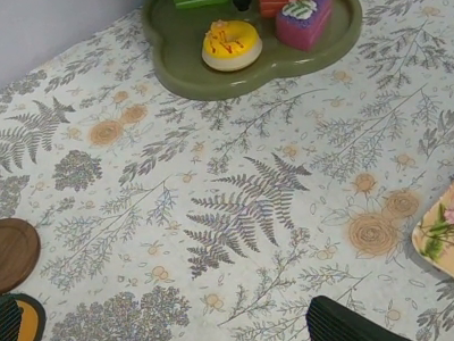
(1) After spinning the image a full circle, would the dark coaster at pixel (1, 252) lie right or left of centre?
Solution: left
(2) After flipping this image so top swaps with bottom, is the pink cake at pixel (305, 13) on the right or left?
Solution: right
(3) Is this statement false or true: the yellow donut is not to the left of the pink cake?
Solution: false
